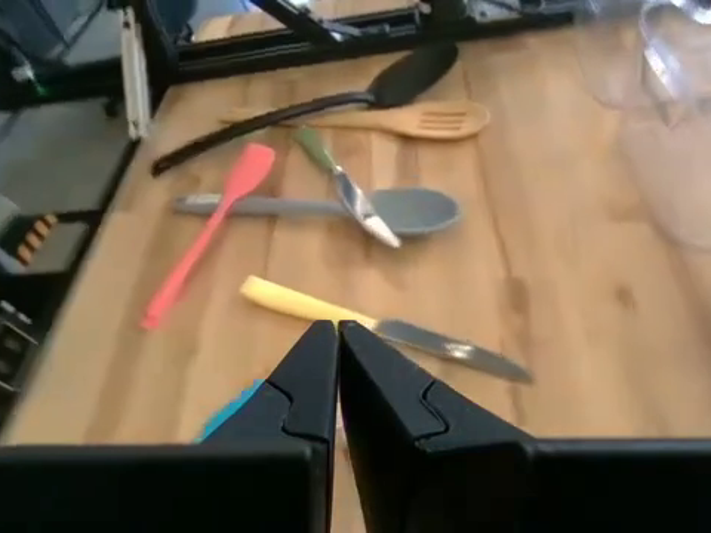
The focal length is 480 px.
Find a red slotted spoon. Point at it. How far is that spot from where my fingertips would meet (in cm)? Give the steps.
Where the fingertips would meet: at (344, 344), depth ≈ 10.9 cm
Red slotted spoon: at (256, 160), depth ≈ 45.9 cm
Ahead = object depth - fingertip depth = 45.9 - 10.9 = 35.0 cm
Right of the fingertips ≈ -4.9 cm
Down from the fingertips ≈ -11.5 cm
Straight-line distance = √(ahead² + right² + down²) = √(35.0² + (-4.9)² + (-11.5)²) = 37.2 cm
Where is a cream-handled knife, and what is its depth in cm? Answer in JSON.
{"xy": [265, 293], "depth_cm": 37.6}
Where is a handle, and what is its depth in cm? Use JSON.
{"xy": [345, 98], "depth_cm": 51.5}
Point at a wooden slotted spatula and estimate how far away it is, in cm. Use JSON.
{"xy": [440, 120], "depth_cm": 47.5}
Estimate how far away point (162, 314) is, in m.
0.40
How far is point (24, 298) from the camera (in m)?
0.45
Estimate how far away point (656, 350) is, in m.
0.30
